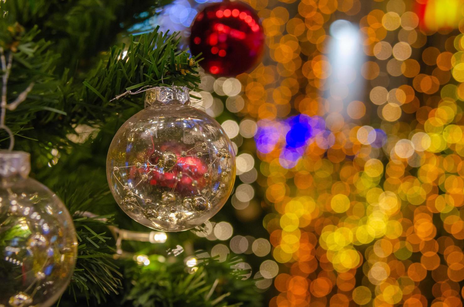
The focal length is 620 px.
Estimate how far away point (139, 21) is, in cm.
49.2
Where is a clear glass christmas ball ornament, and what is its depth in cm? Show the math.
Pixel: (170, 163)
Opposite edges: (166, 88), (176, 230)
Apparent size = sqrt((176 - 166)^2 + (230 - 88)^2) = 142 px
Real size: about 8.7 cm
Depth = focal length * real size / apparent size = 620 * 8.7 / 142 = 38.0 cm
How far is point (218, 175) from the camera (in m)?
0.385
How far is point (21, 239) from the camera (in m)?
0.310
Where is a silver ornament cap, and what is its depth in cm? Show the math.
Pixel: (167, 95)
Opposite edges: (145, 96), (189, 95)
Apparent size = sqrt((189 - 145)^2 + (96 - 95)^2) = 44 px
Real size: about 2.8 cm
Depth = focal length * real size / apparent size = 620 * 2.8 / 44 = 39.5 cm
